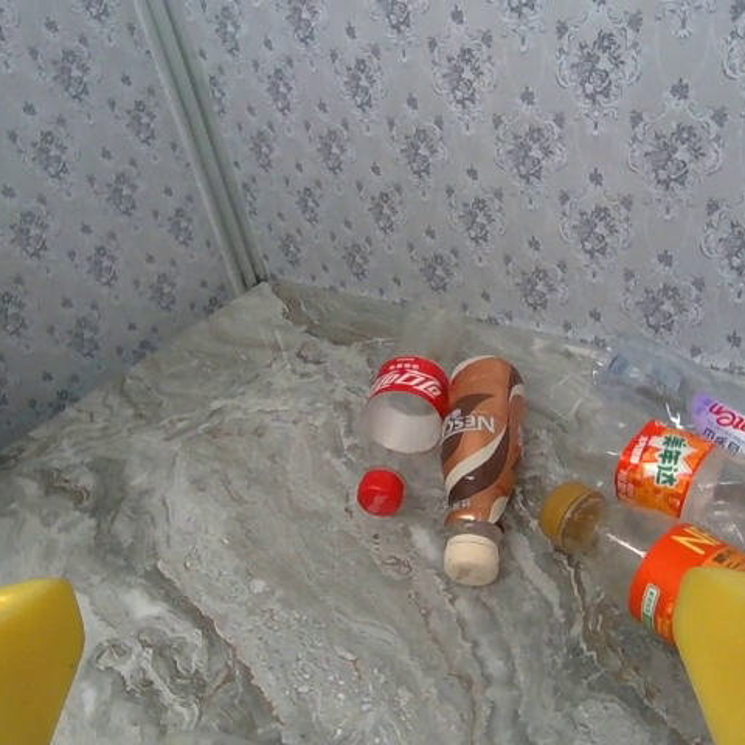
### Does the loose red cap at pixel (381, 492) exceed the width that fits between gripper fingers opened to 60mm? True or false?
False

### In camera-relative terms, what left/right, up/down and forward/back movement carries the red-label bottle at pixel (408, 404) to the position of the brown bottle at pixel (478, 443)? Measure in mm. Use signs: + is right and down and forward.
[+42, +23, -52]

### the move from the brown bottle at pixel (478, 443) to the loose red cap at pixel (381, 492) in camera left/right, up/down, forward/back? Measure in mm. Positive means right and down and forward.
[-64, +32, -2]

